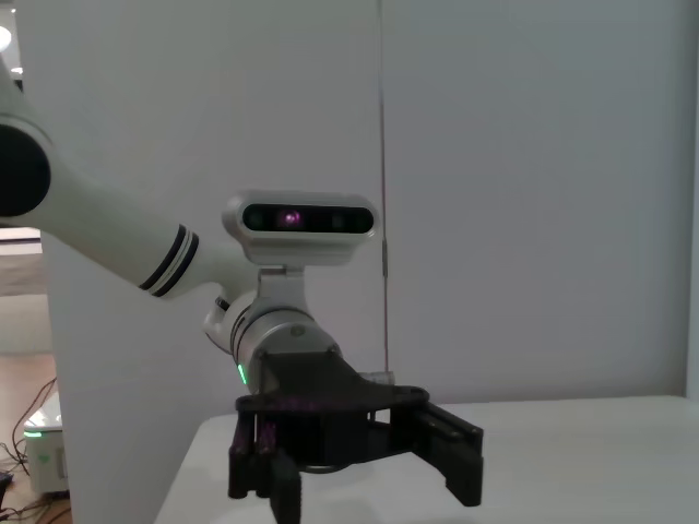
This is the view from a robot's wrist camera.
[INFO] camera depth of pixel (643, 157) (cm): 78
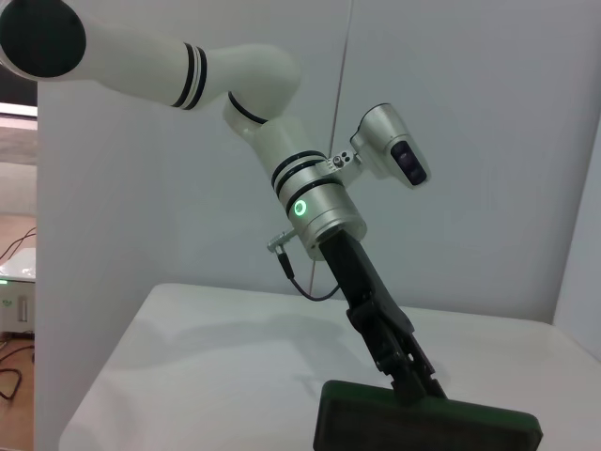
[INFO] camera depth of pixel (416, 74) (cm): 77
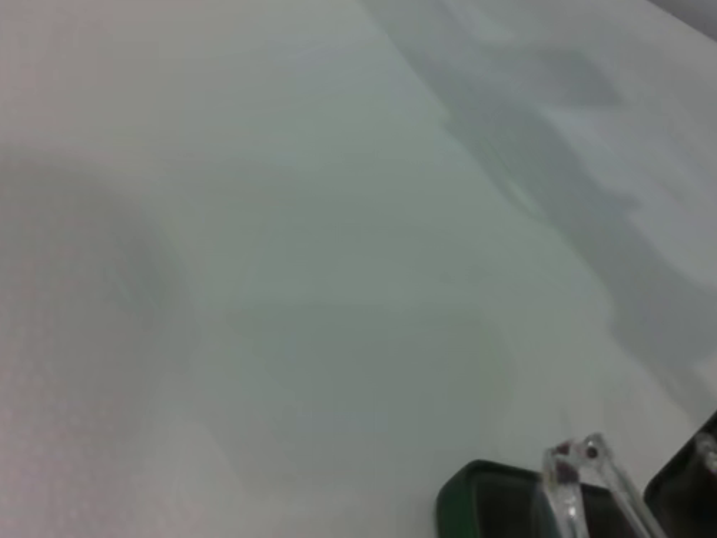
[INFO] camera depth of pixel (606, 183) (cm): 44
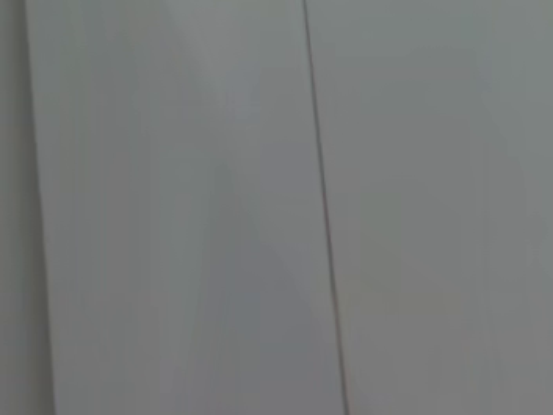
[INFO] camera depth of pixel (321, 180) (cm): 67
